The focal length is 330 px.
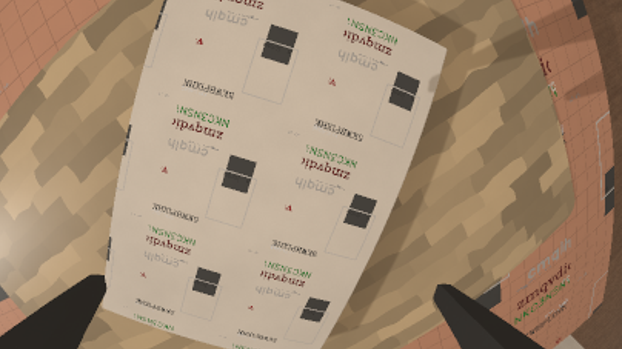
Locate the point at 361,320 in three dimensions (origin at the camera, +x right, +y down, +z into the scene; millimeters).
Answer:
(42, 113, 237)

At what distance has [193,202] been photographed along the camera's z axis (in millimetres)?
170

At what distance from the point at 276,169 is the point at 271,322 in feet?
0.34

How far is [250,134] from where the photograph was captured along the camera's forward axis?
0.544 ft

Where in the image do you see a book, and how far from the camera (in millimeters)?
(262, 160), 170 millimeters

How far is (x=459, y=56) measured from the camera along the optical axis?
19.7 centimetres

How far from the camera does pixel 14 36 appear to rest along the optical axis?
14.9cm

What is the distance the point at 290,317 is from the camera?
19.8 cm

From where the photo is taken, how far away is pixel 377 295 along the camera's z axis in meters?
0.23

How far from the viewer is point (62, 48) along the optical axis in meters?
0.16

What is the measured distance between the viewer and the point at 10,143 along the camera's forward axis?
0.541ft

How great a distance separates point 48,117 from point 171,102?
104 millimetres

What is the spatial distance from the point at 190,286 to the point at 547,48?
0.32 meters

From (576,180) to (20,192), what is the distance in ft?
1.57

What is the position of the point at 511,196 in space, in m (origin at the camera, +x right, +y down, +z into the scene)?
(0.163, 0.016, 0.230)
